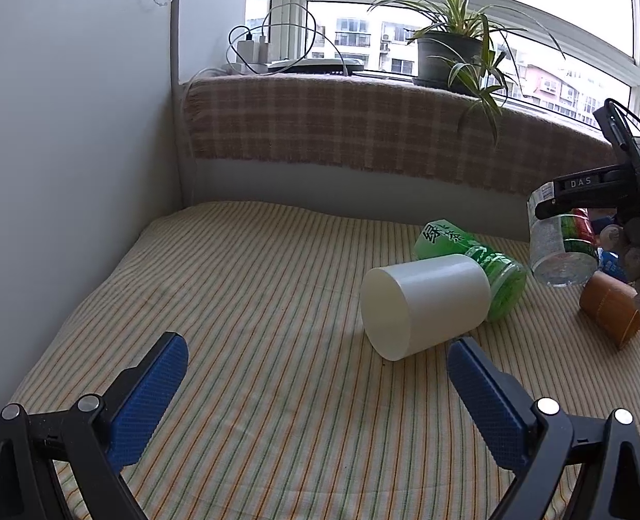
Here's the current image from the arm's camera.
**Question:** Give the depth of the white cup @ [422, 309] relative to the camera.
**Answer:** 8.0 inches

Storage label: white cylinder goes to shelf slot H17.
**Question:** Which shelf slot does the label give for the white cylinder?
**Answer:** The label gives shelf slot H17.

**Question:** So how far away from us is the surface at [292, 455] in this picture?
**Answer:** 6.7 inches

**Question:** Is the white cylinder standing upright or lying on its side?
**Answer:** The white cylinder is lying on its side.

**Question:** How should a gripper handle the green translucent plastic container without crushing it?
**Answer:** Grip it gently around its sides, using only light pressure so the thin plastic doesn't buckle.

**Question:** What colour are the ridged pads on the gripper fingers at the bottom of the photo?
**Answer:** Dark blue

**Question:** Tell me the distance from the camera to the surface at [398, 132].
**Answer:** 16.1 inches

